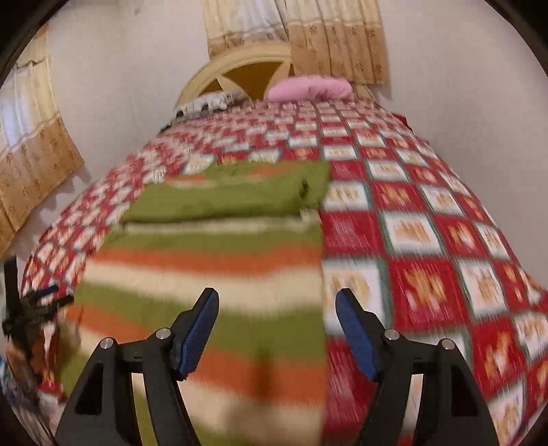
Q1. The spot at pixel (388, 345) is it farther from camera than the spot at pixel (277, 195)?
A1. no

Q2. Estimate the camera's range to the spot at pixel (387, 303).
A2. about 0.17 meters

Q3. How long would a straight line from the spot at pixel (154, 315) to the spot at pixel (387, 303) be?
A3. about 0.25 meters

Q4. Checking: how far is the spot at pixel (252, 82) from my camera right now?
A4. about 1.43 meters

